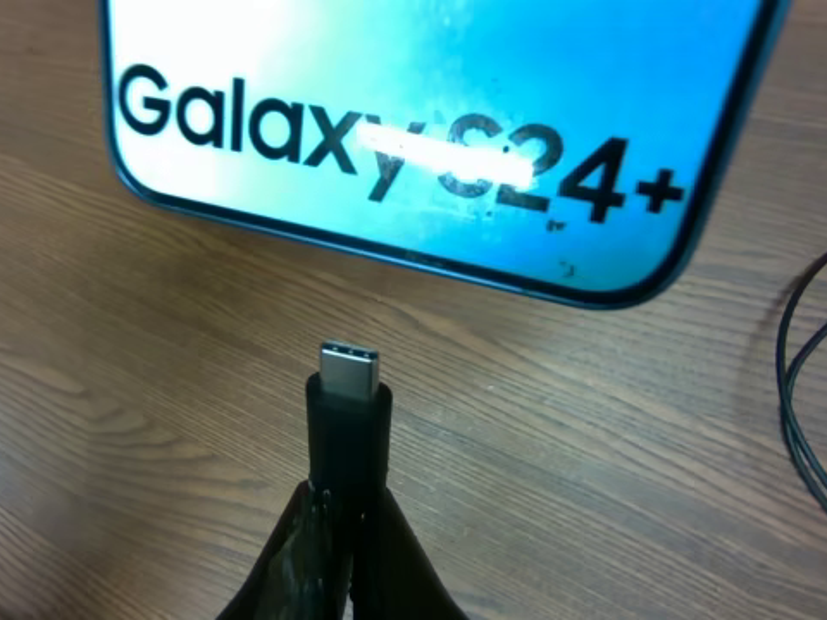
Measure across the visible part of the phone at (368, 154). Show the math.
Actual size: about 6.9 cm
Edge pixels: (112, 154), (729, 154)
Size in the image = 729 - 112 = 617 px
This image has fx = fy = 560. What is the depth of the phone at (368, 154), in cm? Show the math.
Distance from the camera = focal length * actual size / size in the image = 560 * 6.9 / 617 = 6.3 cm
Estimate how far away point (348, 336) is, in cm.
43.1
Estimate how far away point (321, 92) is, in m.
0.061
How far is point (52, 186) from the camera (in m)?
0.539
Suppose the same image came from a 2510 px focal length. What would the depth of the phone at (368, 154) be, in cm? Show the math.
Distance from the camera = focal length * actual size / size in the image = 2510 * 6.9 / 617 = 28.1 cm
